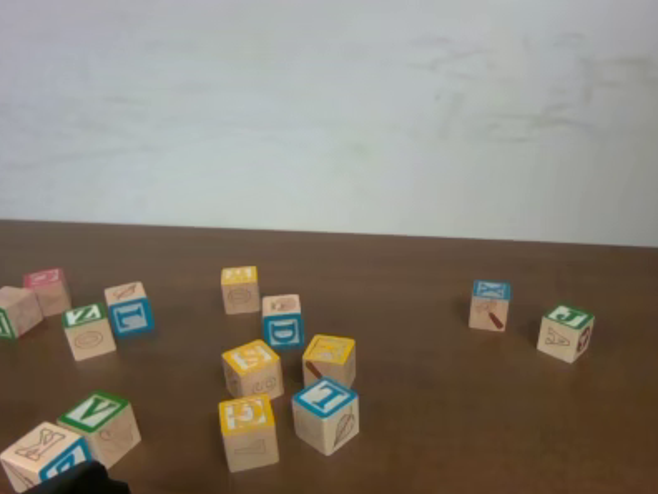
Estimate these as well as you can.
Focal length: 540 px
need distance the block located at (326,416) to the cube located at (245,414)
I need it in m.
0.048 m
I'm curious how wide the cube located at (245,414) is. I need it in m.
0.029 m
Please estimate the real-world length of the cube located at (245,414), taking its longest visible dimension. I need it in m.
0.041 m
